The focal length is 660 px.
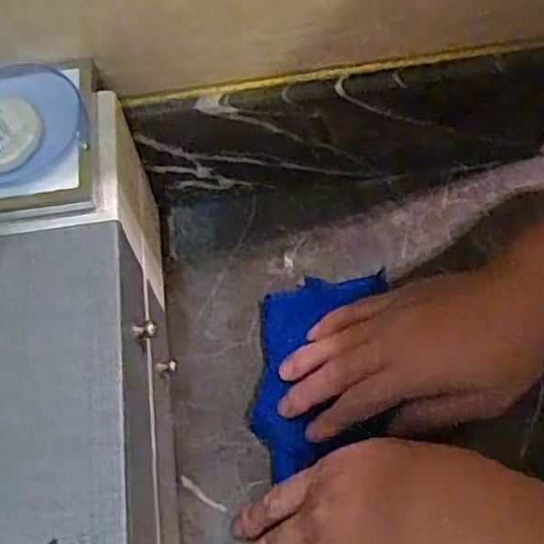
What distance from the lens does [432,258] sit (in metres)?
0.44

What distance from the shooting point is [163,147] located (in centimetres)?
40.4

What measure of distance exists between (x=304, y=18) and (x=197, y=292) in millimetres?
188

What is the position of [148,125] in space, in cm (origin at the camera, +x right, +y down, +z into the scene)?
(-7.3, -8.7, 38.4)

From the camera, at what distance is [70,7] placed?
0.31 meters

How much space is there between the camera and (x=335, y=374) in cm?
38.1

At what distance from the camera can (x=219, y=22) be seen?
332mm

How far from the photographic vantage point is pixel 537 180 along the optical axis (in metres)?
0.46

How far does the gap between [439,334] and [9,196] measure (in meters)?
0.23

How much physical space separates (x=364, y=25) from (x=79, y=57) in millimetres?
154

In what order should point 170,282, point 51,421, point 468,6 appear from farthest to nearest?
point 170,282
point 468,6
point 51,421

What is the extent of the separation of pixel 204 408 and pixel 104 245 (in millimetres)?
140

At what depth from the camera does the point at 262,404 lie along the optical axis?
0.41 m

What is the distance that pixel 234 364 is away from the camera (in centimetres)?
41.8

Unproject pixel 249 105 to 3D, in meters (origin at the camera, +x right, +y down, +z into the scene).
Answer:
(-0.013, -0.097, 0.379)

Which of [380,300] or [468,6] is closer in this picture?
[468,6]

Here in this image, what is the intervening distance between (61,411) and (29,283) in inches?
2.52

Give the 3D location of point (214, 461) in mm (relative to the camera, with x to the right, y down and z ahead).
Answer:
(-34, 111, 396)

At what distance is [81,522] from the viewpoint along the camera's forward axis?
261 mm

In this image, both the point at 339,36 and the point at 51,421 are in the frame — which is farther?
the point at 339,36

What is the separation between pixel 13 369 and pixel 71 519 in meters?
0.07

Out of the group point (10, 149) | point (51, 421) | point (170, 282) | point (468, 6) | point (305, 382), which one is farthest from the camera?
point (170, 282)

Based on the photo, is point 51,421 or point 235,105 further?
point 235,105
